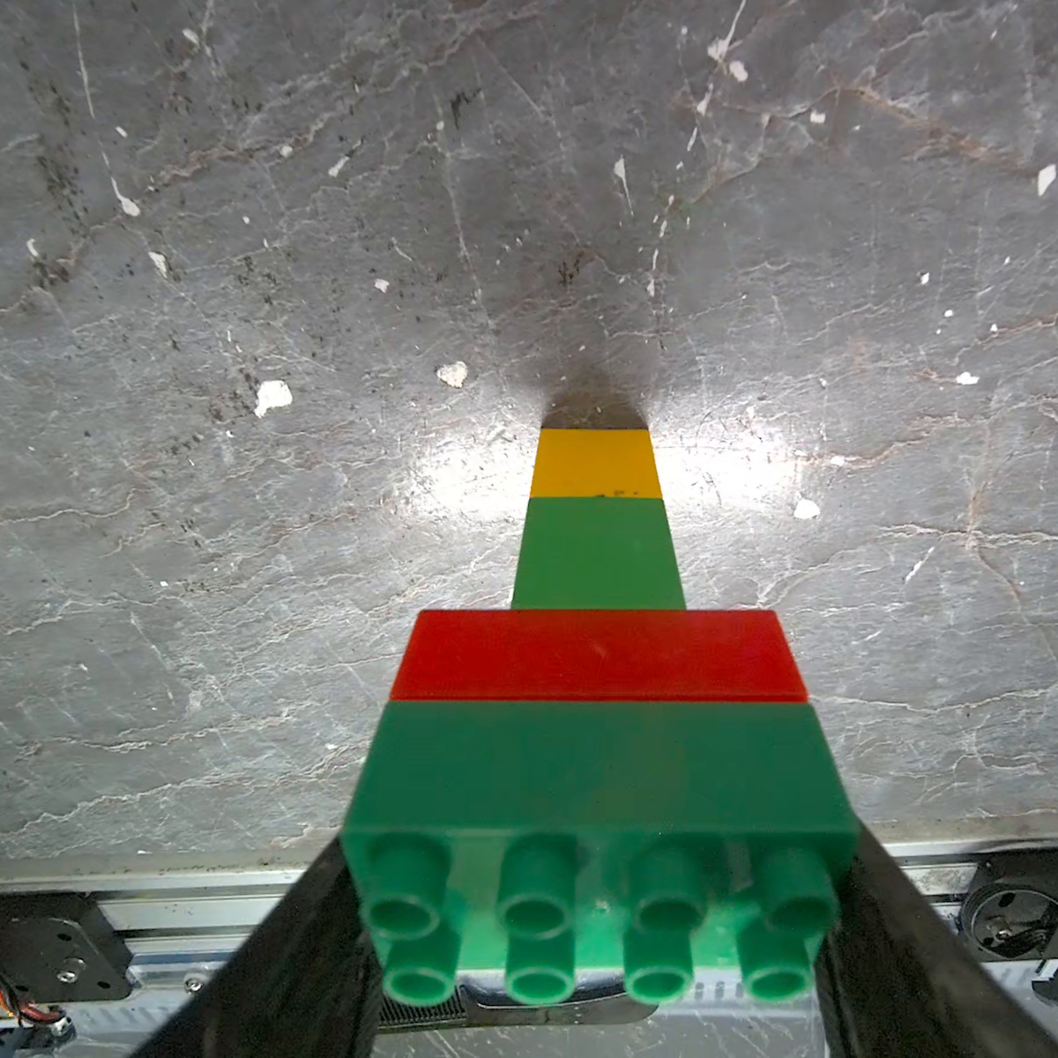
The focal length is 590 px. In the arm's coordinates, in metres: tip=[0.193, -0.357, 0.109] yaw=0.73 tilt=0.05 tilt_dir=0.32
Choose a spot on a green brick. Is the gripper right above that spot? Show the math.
Green brick: pixel (596, 560)
Spot straight below the gripper: (603, 842)
Offset right in the image ≈ -0.001 m
Offset up in the image ≈ 0.022 m
Image right, in the arm's axes = (cos(yaw), sin(yaw)) = (cos(0.73), sin(0.73)) = (0.745, 0.667)
Image up, in the arm's axes = (-sin(yaw), cos(yaw)) = (-0.667, 0.745)
Move = offset right * image right + offset up * image up = -0.001 * (0.745, 0.667) + 0.022 * (-0.667, 0.745) = (-0.015, 0.016) m
Goal = tip + move = (0.193, -0.357) + (-0.015, 0.016) = (0.178, -0.341) m
Length of the move = sqrt((-0.015)^2 + 0.016^2) = 0.022 m
Lined up (within 0.02 m)? 0.022 >= 0.02, so no
